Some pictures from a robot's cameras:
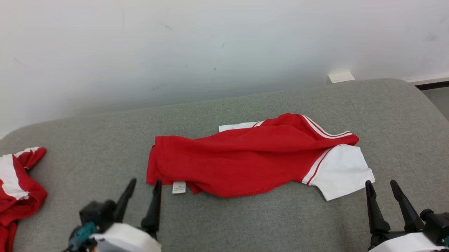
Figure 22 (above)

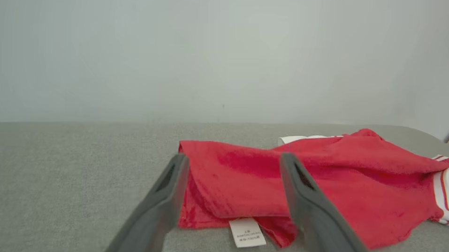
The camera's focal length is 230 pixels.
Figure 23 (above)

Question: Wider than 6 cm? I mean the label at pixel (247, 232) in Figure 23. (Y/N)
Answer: N

